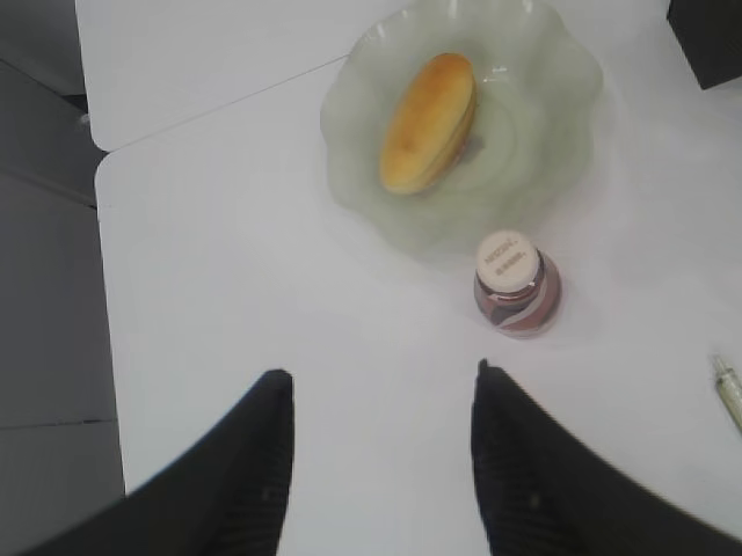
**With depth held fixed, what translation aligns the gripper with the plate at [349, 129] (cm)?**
For a straight-on approach to the plate, shift the end effector 2.4 cm left and 0.2 cm up.

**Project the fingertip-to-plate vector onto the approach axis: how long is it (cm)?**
The axial distance from the jaws to the plate is 38.8 cm.

